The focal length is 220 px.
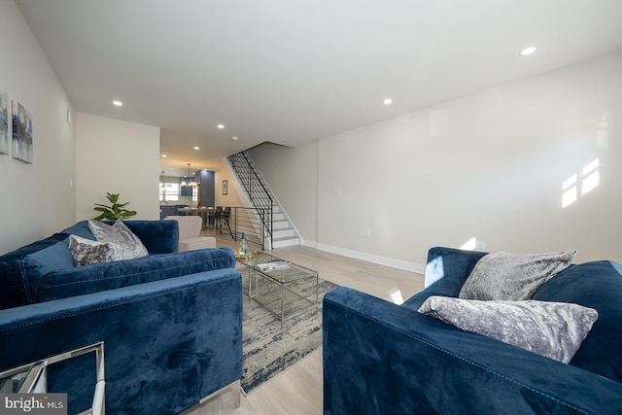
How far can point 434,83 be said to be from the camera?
2555mm

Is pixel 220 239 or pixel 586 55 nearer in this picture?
pixel 586 55

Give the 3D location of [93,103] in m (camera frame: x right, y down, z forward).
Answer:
(-3.11, -1.49, 3.16)

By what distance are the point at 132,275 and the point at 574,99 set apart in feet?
12.9

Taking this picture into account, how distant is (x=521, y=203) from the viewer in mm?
2512

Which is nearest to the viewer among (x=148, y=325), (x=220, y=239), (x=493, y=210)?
(x=148, y=325)

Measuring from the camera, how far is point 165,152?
625cm

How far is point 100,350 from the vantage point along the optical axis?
2.51ft

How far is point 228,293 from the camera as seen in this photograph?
3.68 ft

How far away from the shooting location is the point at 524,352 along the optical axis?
549 millimetres

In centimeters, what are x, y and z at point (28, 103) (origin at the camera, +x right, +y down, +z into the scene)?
(-233, -86, 182)

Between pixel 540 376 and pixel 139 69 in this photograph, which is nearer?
pixel 540 376

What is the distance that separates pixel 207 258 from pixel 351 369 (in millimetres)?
908

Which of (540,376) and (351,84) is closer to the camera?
(540,376)

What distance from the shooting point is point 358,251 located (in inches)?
164

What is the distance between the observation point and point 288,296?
2.46 m

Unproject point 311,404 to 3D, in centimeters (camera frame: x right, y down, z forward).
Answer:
(0, 108, 120)

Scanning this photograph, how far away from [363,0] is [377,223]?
9.85 ft

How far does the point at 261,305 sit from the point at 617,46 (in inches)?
159

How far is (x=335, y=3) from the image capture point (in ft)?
5.07

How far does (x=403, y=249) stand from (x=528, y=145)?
1960 mm

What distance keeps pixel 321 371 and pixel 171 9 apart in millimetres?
2739

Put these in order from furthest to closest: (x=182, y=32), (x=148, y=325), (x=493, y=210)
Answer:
(x=493, y=210)
(x=182, y=32)
(x=148, y=325)
